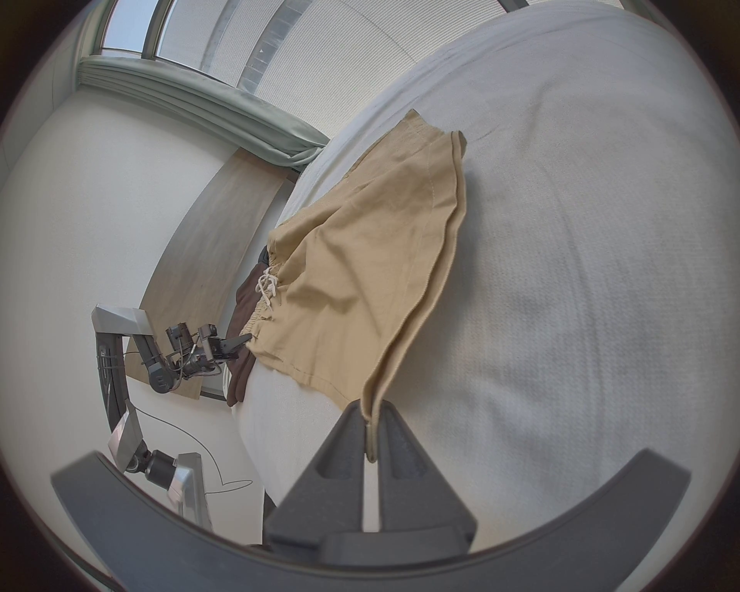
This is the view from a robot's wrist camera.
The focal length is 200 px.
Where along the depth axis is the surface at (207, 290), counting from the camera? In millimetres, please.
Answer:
about 793 mm
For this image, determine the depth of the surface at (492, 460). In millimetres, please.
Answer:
about 72 mm
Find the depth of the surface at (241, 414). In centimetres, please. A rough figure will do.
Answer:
about 42 cm
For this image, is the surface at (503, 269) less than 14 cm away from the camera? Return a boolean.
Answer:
true
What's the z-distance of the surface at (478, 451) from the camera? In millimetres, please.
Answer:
about 79 mm
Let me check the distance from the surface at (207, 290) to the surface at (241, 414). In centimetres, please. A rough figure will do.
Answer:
about 67 cm
